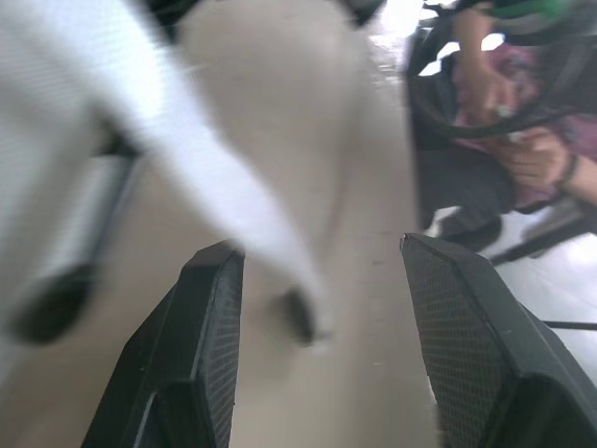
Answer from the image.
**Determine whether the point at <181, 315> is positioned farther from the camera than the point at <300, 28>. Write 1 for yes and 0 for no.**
0

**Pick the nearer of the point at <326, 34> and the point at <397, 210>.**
The point at <397, 210>.

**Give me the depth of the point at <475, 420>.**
Approximately 6.5 cm.

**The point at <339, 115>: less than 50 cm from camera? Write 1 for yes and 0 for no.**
1

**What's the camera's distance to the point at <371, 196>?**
Approximately 19.3 cm.

